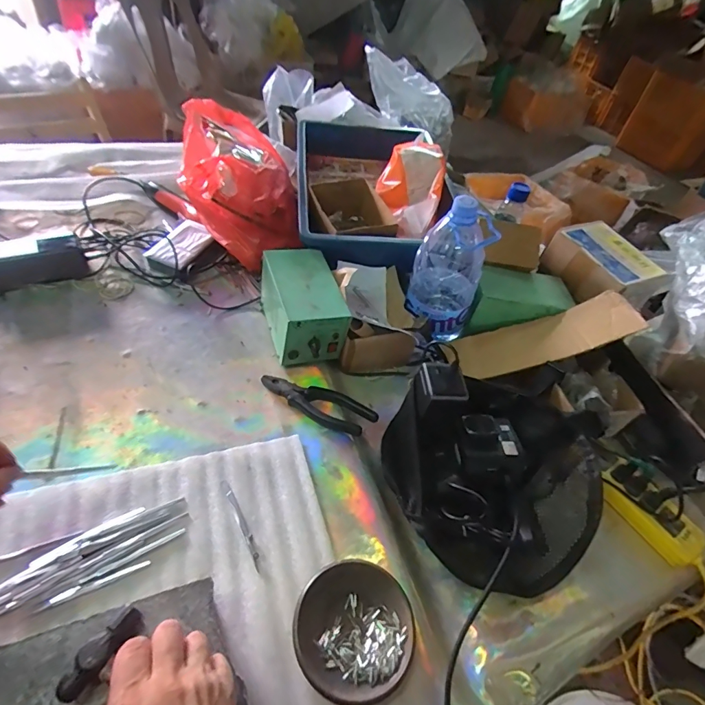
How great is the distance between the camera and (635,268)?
69.4 centimetres

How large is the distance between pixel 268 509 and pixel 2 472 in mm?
245

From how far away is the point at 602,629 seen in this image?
464 mm

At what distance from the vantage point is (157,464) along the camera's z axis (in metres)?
0.492

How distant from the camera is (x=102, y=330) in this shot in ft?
2.052

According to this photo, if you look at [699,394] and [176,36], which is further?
[176,36]

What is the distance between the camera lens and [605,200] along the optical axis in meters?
2.039

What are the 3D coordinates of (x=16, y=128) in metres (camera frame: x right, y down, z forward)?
(-1.002, -0.670, 1.252)

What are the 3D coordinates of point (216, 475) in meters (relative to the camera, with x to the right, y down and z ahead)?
(-0.160, 0.145, 0.492)

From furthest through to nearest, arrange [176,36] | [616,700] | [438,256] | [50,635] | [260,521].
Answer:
[176,36], [616,700], [438,256], [260,521], [50,635]

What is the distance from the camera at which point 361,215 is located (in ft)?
2.697

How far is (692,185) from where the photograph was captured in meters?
1.953

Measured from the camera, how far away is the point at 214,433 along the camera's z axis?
532mm

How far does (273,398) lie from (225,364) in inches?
3.71

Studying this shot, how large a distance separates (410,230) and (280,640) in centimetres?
62.5

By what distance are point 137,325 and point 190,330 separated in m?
0.078

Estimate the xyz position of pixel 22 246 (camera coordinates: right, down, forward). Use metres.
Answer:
(-0.510, -0.164, 0.648)

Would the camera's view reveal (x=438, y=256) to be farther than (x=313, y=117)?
No

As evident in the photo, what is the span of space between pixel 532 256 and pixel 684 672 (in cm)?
95.0

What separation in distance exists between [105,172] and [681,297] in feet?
3.684

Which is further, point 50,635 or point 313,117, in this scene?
point 313,117

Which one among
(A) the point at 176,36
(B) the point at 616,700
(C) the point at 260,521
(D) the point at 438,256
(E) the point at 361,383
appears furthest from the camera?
(A) the point at 176,36

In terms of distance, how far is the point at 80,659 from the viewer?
310 millimetres
